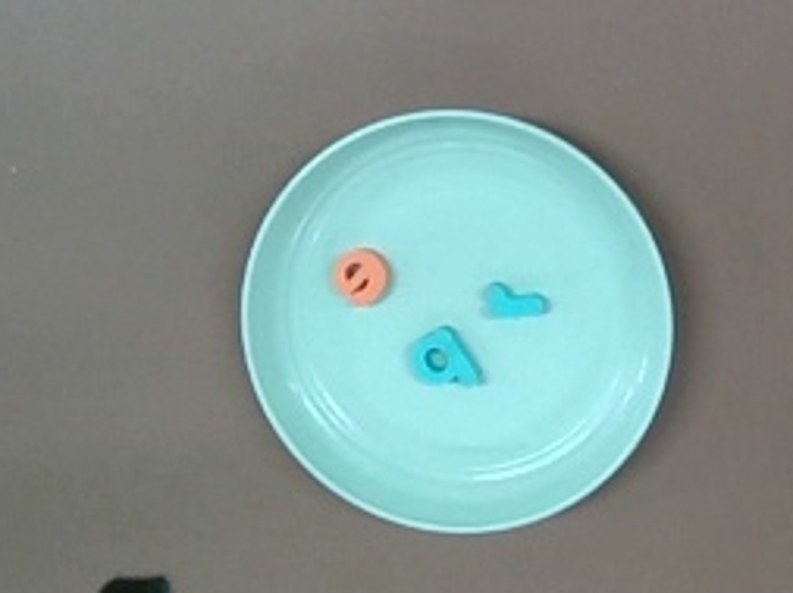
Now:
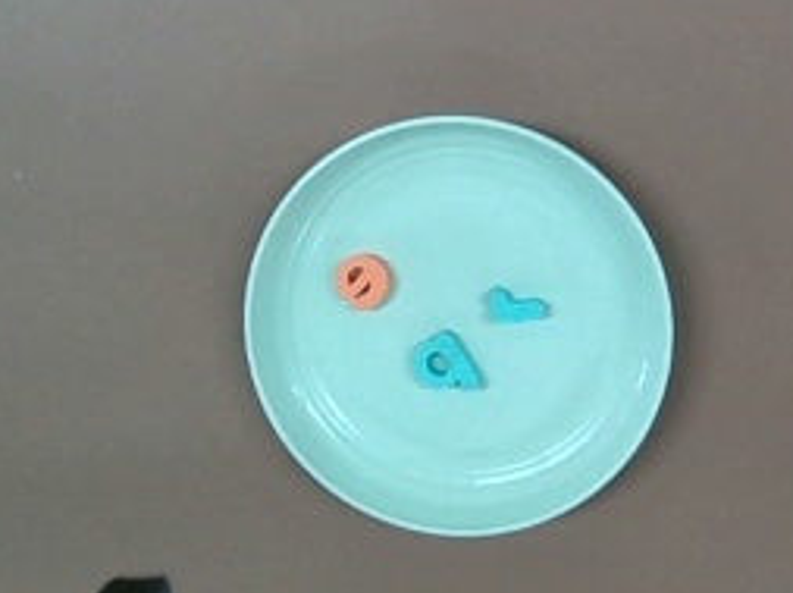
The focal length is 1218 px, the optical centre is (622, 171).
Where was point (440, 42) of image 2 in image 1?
[438, 36]
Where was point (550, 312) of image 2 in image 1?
[549, 307]
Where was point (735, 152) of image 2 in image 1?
[735, 146]
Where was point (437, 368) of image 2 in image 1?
[435, 364]
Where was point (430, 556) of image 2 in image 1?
[430, 553]
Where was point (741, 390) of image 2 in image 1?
[742, 386]
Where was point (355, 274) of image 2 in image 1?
[353, 269]
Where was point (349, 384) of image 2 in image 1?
[347, 380]
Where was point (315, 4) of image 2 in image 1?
out of view
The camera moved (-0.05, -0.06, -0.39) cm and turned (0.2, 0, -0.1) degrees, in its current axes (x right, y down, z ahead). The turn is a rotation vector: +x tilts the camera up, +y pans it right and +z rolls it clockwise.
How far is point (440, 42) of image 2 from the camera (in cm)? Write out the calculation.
Same point in image 1: (438, 36)
Lens distortion: small
With the camera's turn undone = (438, 36) rotated by (-0.2, 0, 0.1) degrees = (438, 40)
Parallax in x = 438 - 440 = -2 px, too small to triangulate
Depth by eye: about 56.8 cm
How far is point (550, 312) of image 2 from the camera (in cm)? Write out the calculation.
Same point in image 1: (549, 307)
Lens distortion: small
With the camera's turn undone = (549, 307) rotated by (-0.2, 0, 0.1) degrees = (549, 311)
Parallax in x = 549 - 550 = -1 px, too small to triangulate
Depth by eye: about 57.5 cm
